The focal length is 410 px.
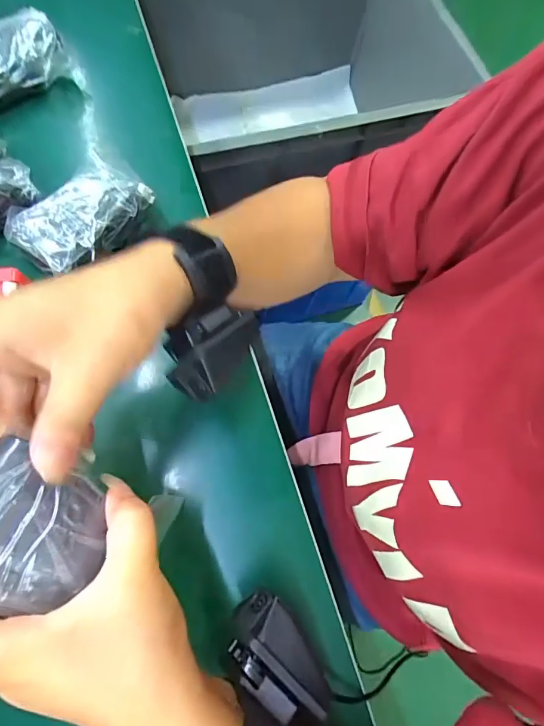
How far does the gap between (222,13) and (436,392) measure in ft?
3.05

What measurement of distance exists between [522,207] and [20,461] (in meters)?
0.26

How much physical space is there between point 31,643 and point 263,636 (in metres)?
0.10

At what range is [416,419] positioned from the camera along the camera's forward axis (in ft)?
0.89

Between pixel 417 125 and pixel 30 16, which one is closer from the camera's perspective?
pixel 30 16

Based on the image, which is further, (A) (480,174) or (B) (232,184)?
(B) (232,184)

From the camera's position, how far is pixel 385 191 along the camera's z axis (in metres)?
0.26

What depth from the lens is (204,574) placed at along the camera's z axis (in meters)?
0.30

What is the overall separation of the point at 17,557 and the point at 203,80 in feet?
3.96

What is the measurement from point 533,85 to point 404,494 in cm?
22.7

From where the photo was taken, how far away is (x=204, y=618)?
0.924 ft

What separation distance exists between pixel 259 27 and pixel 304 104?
178 millimetres

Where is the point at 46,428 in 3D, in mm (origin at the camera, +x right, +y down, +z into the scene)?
(-95, 28, 172)

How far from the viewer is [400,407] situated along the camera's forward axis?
11.08 inches

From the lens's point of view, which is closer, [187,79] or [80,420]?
[80,420]

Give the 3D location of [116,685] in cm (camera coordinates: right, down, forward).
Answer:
(-6.3, 13.1, 16.8)

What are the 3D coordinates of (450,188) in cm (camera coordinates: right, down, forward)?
(9.7, -9.5, 22.3)

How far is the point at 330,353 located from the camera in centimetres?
50.0

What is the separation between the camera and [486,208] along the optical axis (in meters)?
0.22

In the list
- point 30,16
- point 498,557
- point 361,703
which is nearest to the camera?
point 498,557

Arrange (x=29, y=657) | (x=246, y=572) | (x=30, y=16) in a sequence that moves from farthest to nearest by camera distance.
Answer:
(x=30, y=16) > (x=246, y=572) > (x=29, y=657)

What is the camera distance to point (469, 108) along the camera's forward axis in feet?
0.76

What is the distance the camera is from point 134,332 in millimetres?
188
